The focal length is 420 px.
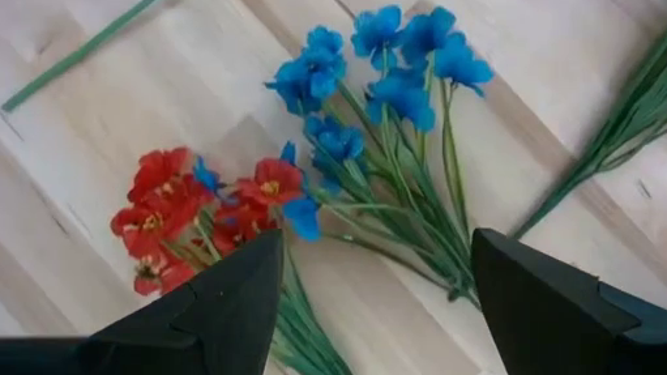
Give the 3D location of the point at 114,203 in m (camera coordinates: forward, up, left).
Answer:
(0.280, -0.010, 0.142)

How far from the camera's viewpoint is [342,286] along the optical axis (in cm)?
26.8

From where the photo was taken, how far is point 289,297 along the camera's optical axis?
0.257m

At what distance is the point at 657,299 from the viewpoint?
0.249 m

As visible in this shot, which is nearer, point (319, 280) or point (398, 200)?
point (398, 200)

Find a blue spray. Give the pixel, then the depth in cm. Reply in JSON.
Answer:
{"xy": [384, 90], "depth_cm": 22.2}

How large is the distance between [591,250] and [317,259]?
16.8 cm

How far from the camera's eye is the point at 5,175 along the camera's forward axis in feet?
0.940

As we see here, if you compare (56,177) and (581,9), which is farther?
(56,177)

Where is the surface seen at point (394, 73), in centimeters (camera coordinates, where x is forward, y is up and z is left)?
(23.7, 6.4, -3.5)

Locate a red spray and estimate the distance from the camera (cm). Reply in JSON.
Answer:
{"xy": [187, 208], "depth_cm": 20.6}

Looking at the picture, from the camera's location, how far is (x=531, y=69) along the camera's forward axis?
25.4 cm

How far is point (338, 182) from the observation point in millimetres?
249

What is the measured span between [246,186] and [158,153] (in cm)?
6.1

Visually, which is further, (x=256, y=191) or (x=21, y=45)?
(x=21, y=45)

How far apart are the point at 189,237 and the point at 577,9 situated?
0.261 meters

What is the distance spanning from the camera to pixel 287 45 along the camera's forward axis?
26.7 centimetres

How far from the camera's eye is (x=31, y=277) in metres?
0.287

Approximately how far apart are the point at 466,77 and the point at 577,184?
0.320ft
